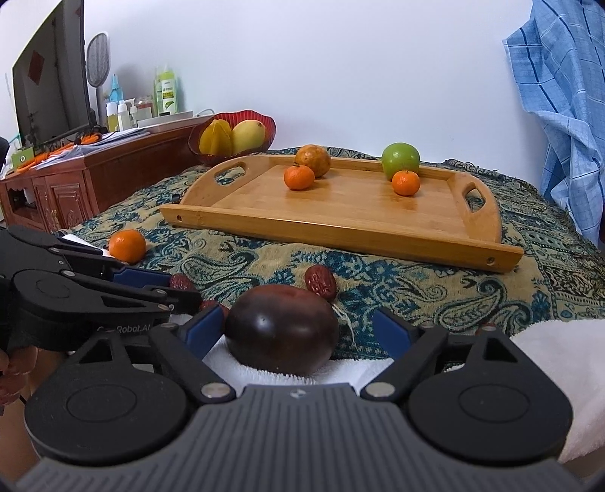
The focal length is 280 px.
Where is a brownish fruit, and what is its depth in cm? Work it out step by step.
Position in the image: (312, 156)
Edges: (300, 148), (329, 169)
Apparent size = sqrt((329 - 300)^2 + (169 - 148)^2) = 36 px
Actual size ≈ 5.2 cm
Distance = focal length * actual size / apparent size = 280 * 5.2 / 36 = 40.4 cm
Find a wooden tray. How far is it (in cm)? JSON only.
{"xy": [351, 209], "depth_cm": 31.2}
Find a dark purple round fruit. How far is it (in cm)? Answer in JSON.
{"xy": [278, 328], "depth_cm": 13.7}
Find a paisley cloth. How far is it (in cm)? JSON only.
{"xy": [540, 281], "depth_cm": 19.1}
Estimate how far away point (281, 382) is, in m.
0.130
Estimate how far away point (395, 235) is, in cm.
22.3
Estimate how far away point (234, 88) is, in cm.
79.7
